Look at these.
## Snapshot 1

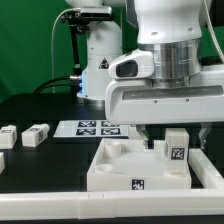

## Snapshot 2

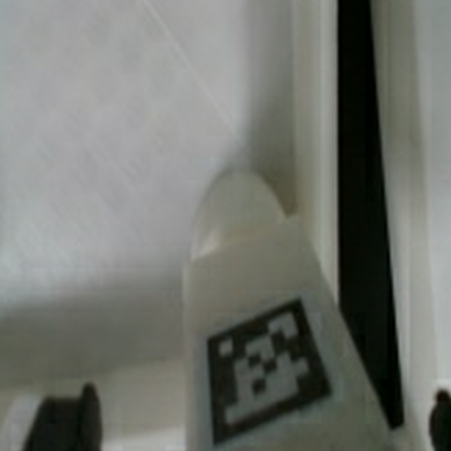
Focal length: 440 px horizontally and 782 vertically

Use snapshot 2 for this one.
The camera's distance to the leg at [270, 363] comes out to 8.2 cm.
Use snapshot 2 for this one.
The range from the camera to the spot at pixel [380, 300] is 15.7 cm.
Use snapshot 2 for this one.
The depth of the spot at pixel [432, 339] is 12.9 cm.
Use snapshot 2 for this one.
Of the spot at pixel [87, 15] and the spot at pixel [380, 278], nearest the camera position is the spot at pixel [87, 15].
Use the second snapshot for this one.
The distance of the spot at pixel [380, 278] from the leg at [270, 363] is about 8.8 cm.
